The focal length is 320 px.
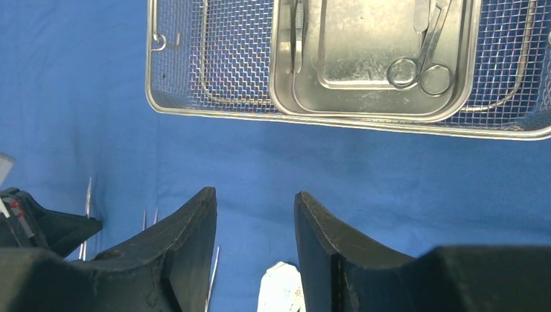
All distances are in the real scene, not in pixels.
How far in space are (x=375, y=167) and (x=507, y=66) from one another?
131 mm

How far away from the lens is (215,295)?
0.391 meters

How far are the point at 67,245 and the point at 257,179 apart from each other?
0.278m

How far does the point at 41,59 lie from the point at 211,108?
1.128ft

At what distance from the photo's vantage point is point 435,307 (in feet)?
0.121

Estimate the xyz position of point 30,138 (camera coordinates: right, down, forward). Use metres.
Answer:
(-0.416, -0.031, 0.524)

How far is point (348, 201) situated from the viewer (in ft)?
1.052

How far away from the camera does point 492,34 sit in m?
0.267

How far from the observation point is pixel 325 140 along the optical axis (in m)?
0.327

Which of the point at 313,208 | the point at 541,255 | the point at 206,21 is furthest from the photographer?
the point at 206,21

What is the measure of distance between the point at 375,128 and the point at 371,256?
19.1 centimetres

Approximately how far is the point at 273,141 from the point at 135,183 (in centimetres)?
21.4

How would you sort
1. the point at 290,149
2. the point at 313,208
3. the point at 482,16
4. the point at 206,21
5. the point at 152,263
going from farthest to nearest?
1. the point at 206,21
2. the point at 290,149
3. the point at 482,16
4. the point at 313,208
5. the point at 152,263

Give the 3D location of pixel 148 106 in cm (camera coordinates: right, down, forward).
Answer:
(-16.8, -6.6, 41.7)

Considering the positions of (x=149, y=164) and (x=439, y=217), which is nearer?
(x=439, y=217)

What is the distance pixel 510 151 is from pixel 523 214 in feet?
0.168

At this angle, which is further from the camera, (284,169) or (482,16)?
(284,169)

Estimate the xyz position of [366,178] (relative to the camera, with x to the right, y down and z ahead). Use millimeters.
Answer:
(87, 21, 313)

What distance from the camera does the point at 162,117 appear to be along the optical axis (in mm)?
408

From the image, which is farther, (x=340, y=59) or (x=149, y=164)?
(x=149, y=164)

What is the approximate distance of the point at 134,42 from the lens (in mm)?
421

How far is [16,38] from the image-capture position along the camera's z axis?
0.525 meters

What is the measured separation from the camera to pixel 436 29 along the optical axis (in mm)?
280
